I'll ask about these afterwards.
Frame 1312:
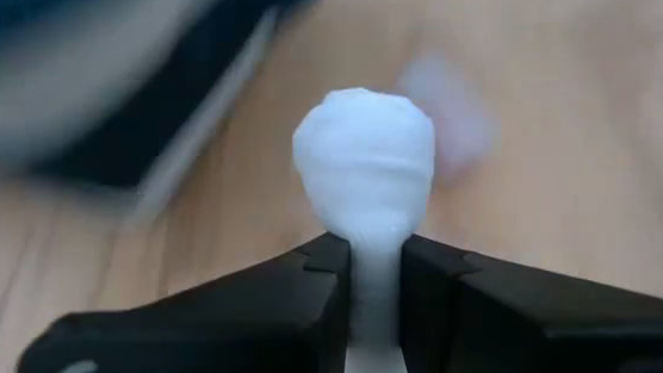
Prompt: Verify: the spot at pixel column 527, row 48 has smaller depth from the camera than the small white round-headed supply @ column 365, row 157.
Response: nope

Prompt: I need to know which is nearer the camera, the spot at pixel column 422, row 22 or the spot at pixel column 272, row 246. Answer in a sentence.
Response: The spot at pixel column 272, row 246 is the nearer one.

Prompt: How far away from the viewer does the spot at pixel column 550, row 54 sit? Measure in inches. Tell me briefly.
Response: 9.6 inches or so.

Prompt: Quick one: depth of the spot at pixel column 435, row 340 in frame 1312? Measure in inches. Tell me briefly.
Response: Estimated at 2.6 inches.

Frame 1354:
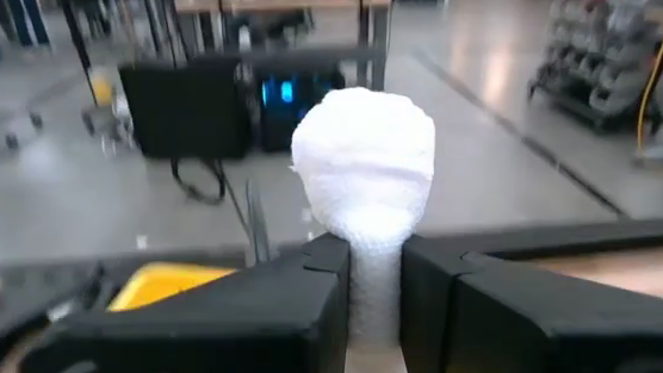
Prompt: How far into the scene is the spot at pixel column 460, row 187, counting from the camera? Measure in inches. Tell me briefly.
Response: 77.6 inches, roughly.

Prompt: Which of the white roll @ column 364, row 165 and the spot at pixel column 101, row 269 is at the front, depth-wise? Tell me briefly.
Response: Closer: the white roll @ column 364, row 165

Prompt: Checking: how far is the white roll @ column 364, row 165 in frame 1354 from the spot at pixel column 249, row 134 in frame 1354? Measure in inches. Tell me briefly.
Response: About 86.3 inches, straight-line.

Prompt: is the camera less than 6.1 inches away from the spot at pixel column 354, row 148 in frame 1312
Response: yep

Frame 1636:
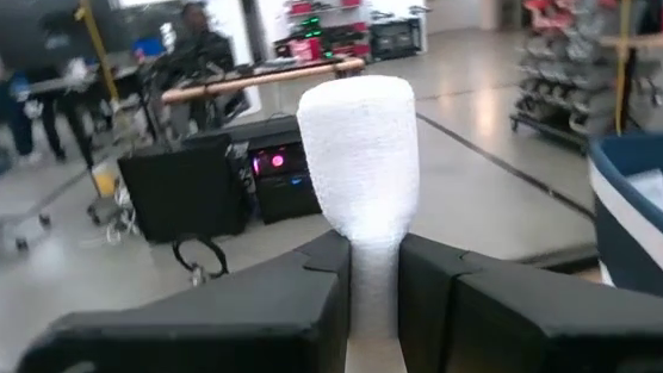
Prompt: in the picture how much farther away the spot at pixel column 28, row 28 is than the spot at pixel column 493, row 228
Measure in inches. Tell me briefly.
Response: 16.2 inches farther.

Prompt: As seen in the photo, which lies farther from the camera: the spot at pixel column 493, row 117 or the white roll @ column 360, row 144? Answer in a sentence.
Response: The farther one is the spot at pixel column 493, row 117.

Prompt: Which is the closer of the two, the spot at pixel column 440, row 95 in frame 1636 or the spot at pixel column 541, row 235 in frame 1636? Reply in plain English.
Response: The spot at pixel column 541, row 235 in frame 1636, it seems.

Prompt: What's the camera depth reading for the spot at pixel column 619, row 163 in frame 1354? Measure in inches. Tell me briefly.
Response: About 86.5 inches from the camera.

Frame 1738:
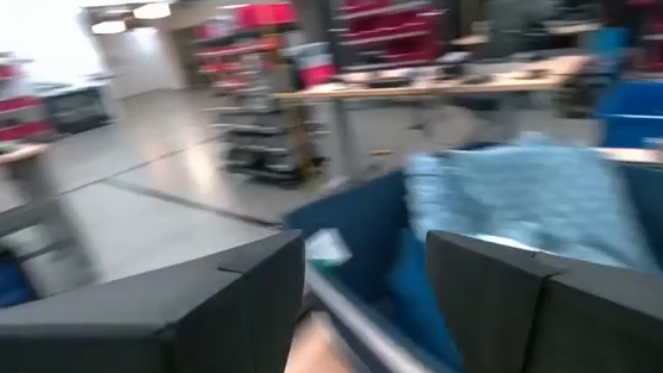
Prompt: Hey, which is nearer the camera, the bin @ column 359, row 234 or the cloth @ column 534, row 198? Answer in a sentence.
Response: Pretty sure it's the cloth.

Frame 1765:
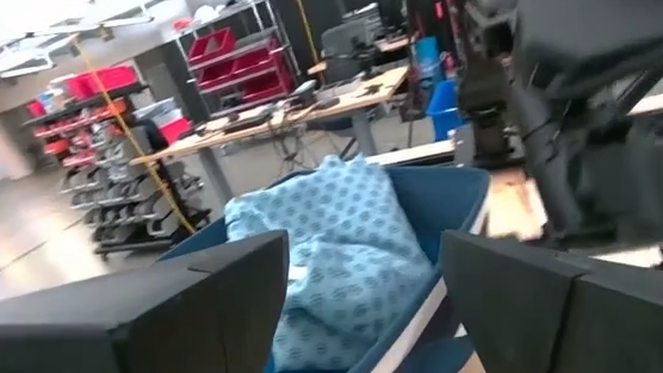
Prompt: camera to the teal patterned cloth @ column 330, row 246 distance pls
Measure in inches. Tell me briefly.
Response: About 11.2 inches.

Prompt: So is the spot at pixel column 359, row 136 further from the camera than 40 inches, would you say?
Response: yep

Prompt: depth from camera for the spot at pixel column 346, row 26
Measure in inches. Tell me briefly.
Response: Close to 100.7 inches.

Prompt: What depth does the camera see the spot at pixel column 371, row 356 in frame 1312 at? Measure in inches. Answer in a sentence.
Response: I'd say 3.5 inches.

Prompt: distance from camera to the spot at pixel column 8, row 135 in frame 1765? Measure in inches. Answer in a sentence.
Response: That's 157.3 inches.

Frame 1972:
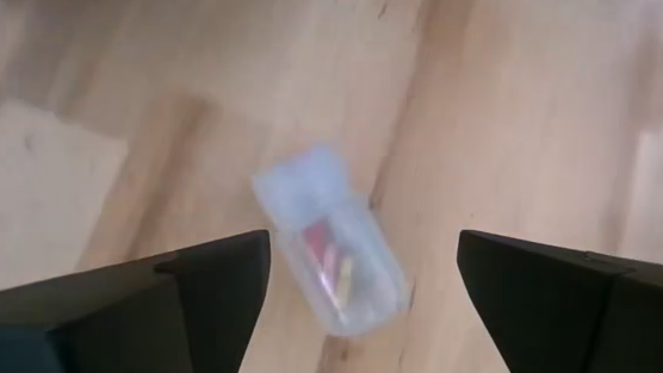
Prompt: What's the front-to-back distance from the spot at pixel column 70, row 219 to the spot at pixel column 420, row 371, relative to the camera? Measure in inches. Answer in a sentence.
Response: It's 1.2 inches farther away.

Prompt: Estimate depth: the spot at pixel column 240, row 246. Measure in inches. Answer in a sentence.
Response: The spot at pixel column 240, row 246 sits about 3.3 inches away.

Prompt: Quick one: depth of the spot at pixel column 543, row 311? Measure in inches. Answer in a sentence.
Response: The camera is 2.8 inches from the spot at pixel column 543, row 311.

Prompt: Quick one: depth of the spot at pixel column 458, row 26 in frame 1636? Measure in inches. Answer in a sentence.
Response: That's 188.4 inches.

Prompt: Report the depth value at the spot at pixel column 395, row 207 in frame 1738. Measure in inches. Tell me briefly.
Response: Close to 16.5 inches.

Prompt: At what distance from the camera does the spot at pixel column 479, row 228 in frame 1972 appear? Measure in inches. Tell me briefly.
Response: Close to 6.8 inches.

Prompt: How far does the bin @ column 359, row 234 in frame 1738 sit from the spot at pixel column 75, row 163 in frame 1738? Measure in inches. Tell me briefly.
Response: Roughly 168.6 inches in a straight line.

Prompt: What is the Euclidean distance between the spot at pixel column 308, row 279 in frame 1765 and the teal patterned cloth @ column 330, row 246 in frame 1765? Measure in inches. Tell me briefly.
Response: About 1.5 inches.

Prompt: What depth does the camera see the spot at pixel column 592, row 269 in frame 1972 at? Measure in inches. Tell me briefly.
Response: Estimated at 2.4 inches.

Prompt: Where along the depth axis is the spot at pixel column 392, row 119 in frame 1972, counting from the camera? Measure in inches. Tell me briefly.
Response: About 6.6 inches from the camera.

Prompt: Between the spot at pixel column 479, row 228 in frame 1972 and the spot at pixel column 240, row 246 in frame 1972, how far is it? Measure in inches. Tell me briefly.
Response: About 4.9 inches.

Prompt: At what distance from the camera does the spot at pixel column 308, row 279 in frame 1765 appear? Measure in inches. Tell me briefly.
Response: Roughly 10.0 inches.

